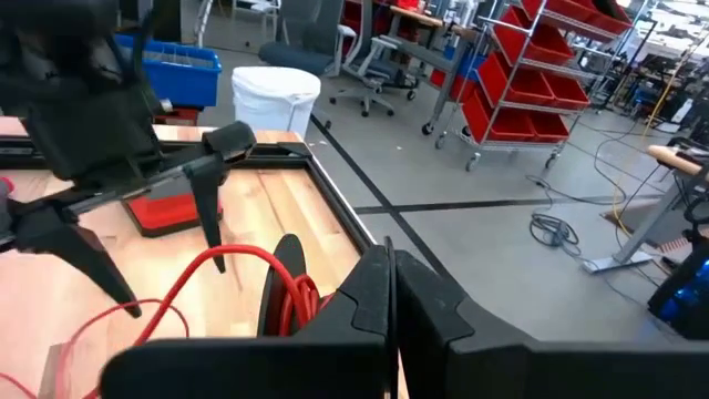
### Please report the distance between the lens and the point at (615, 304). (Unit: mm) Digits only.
1883

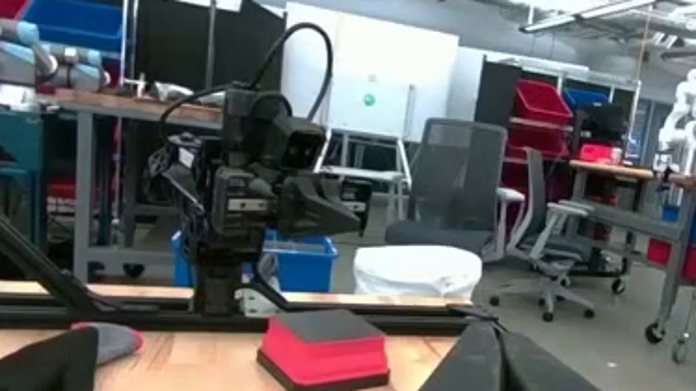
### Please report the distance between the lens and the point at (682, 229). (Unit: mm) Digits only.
3108

